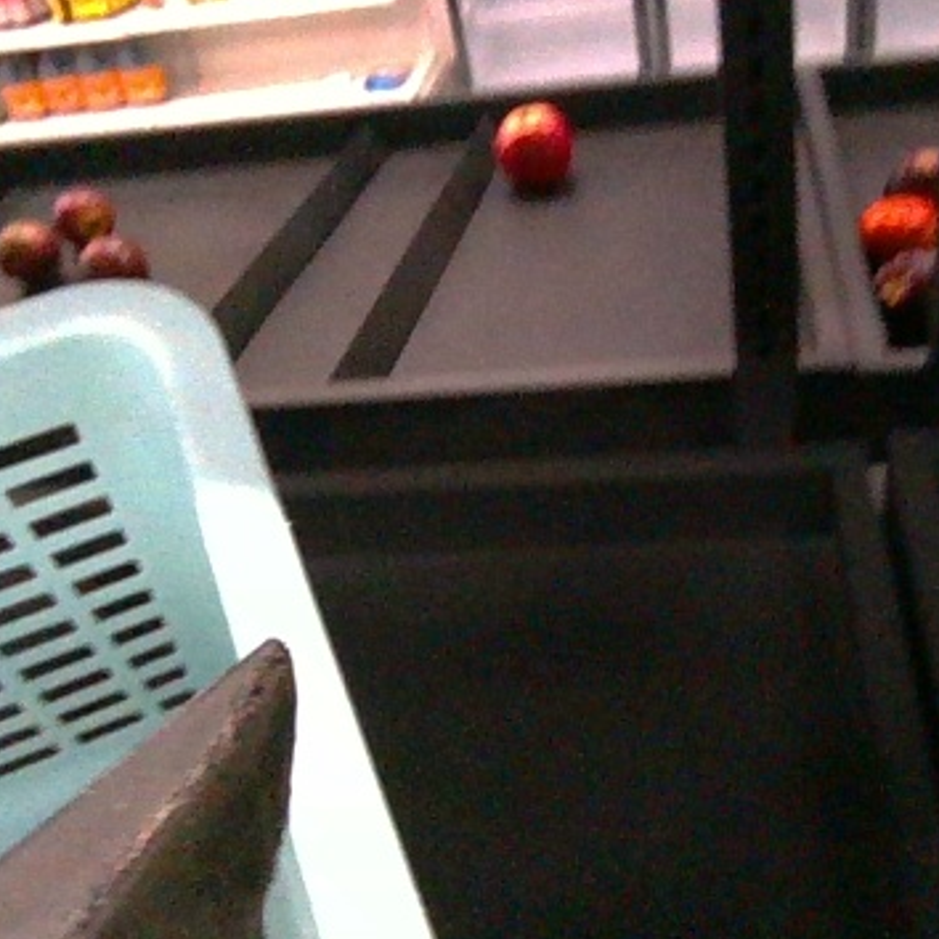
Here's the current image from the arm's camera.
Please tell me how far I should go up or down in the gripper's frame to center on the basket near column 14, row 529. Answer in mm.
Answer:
96 millimetres down
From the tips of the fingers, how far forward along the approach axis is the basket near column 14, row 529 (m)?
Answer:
0.166 metres
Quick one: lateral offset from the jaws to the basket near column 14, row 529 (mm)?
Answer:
169 millimetres to the left
